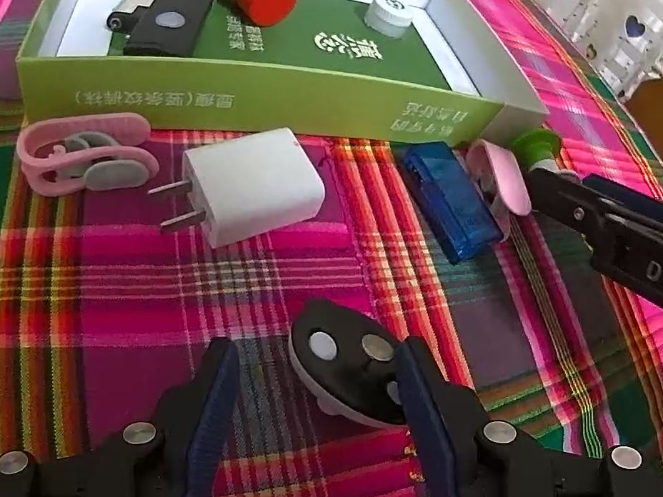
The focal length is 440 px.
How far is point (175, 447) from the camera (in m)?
0.07
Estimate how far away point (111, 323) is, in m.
0.12
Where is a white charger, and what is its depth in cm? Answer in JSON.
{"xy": [245, 186], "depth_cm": 13.7}
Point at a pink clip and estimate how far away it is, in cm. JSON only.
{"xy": [55, 173], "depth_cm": 12.9}
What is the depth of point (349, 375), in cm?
11.3
